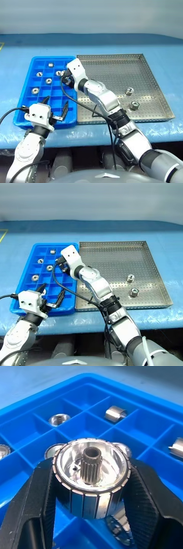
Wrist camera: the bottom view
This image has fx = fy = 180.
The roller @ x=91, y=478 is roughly 3 cm across.
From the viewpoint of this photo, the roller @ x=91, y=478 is 8 cm away.
